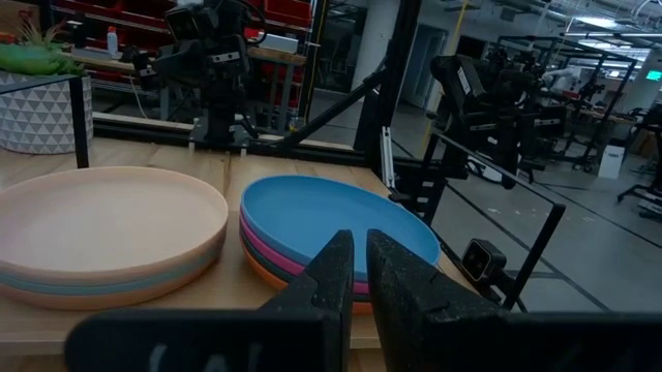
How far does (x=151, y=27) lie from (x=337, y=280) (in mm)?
3493

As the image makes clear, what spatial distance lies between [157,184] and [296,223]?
0.158 metres

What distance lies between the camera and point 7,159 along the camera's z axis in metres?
0.494

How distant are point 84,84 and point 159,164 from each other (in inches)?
6.83

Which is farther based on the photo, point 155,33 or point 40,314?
point 155,33

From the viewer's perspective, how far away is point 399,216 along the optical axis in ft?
1.245

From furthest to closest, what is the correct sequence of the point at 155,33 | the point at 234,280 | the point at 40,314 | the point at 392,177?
the point at 155,33 > the point at 392,177 > the point at 234,280 > the point at 40,314

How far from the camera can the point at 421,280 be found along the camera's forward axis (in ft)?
0.230

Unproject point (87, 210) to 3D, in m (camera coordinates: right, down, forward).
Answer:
(-0.218, 0.019, 0.294)

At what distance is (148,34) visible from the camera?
287.0 cm

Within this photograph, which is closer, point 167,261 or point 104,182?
point 167,261

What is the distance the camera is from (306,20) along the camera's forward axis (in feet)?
10.687

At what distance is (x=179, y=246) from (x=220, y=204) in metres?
0.064

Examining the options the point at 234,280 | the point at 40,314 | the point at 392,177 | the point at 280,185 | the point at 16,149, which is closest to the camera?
the point at 40,314

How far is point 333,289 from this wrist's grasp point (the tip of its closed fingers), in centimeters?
4.5

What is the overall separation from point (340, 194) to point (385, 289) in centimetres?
32.7

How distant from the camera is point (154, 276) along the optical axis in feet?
0.777

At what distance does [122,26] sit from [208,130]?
2.869 metres

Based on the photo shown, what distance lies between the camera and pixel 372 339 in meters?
0.268

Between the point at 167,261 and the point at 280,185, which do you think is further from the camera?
the point at 280,185

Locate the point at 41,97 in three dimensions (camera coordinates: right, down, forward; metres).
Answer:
(-0.442, -0.138, 0.502)

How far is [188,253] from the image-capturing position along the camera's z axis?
10.14 inches

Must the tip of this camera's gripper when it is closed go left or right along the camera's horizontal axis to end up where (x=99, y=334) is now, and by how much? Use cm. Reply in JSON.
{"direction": "left", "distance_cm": 3.4}

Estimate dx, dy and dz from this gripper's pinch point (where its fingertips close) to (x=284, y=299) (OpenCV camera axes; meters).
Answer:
(-0.019, 0.002, -0.047)

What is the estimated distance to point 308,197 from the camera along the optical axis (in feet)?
1.301

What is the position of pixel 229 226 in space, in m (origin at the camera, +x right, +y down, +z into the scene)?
(-0.113, 0.041, 0.362)

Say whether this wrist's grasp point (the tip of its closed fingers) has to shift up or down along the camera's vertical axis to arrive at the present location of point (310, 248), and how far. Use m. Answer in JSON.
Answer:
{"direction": "down", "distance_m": 0.039}
